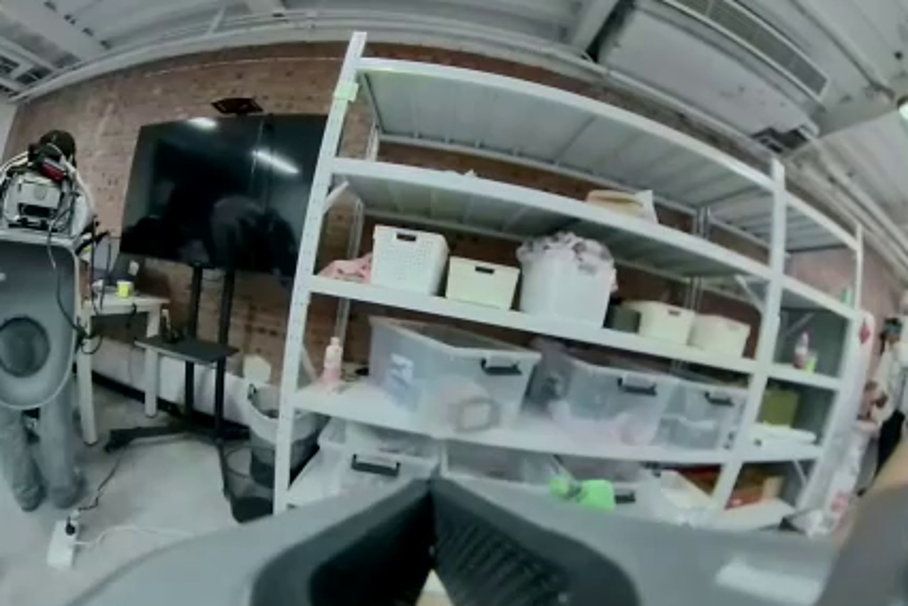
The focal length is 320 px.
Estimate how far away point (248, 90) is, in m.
1.571
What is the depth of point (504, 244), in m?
1.605
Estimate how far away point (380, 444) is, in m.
1.324
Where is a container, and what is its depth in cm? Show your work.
Position in the image: (408, 259)
Edges: (374, 254), (443, 266)
Size in pixels = √((443 - 374)² + (266 - 254)²) = 70 px
Real size ≈ 24.5 cm
Depth = focal length · real size / size in pixels = 320 · 24.5 / 70 = 112.0 cm
